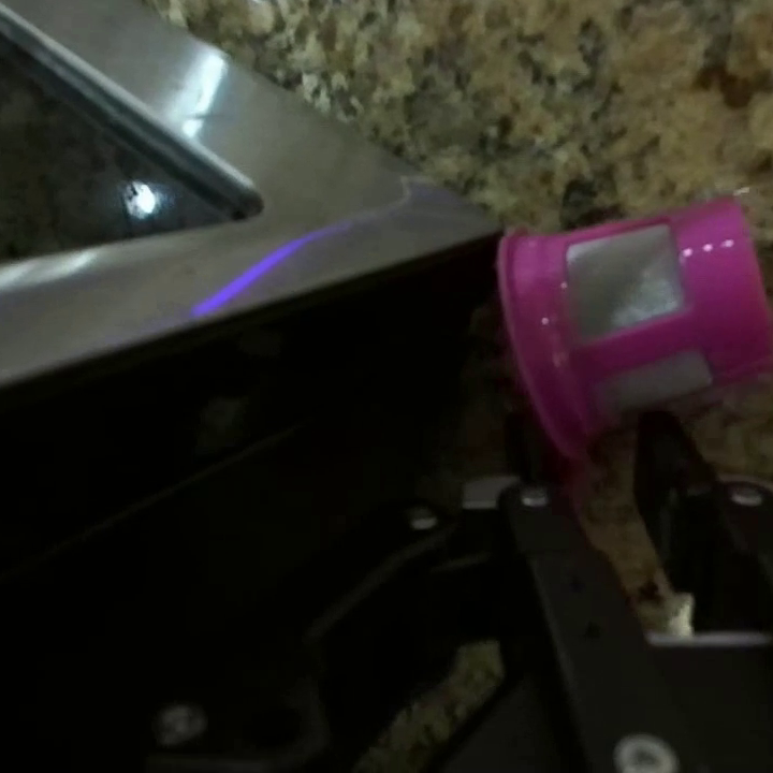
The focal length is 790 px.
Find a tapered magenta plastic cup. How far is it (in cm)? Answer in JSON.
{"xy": [642, 331], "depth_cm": 14.0}
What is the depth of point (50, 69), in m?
0.15
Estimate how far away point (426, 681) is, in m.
0.12
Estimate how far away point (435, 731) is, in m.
0.27
